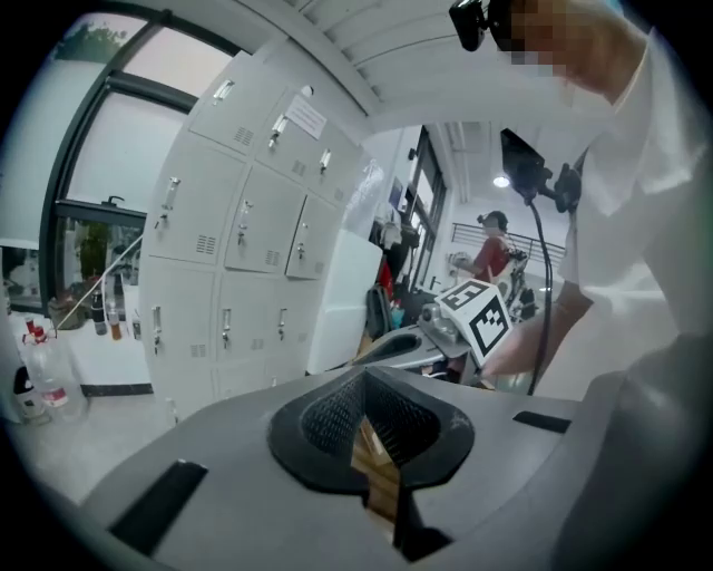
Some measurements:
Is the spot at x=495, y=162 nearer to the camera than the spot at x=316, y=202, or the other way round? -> the spot at x=316, y=202
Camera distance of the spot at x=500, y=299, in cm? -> 15.8 cm
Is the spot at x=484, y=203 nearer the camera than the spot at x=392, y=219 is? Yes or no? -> no
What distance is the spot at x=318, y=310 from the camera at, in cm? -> 105.8 cm
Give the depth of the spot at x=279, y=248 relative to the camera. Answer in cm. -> 74.4 cm
